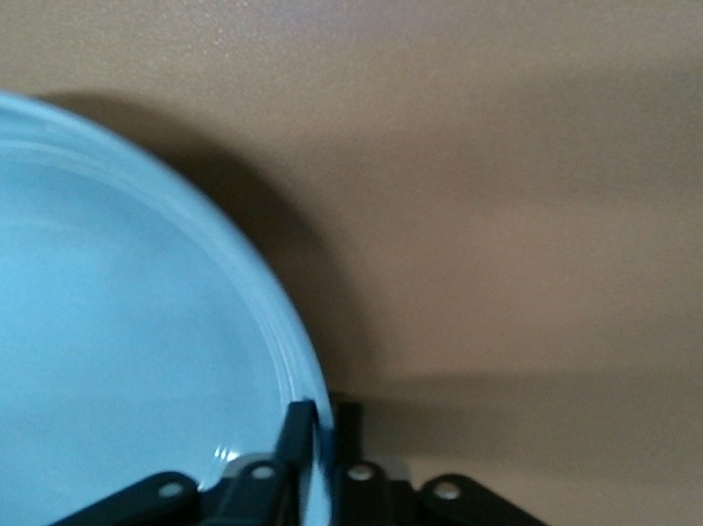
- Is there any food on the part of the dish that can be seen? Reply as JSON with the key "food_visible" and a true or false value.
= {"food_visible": false}
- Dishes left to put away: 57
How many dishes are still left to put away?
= There are 57 dishes left to put away.
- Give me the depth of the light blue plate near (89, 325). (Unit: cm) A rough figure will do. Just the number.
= 17
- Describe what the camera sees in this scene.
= A round, light blue dish like a plate fills the left side of the view, with its rim between two black gripper fingers at the bottom. Behind it is a plain tan surface with soft shadows across it. The picture is a little blurry.
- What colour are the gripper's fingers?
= Black
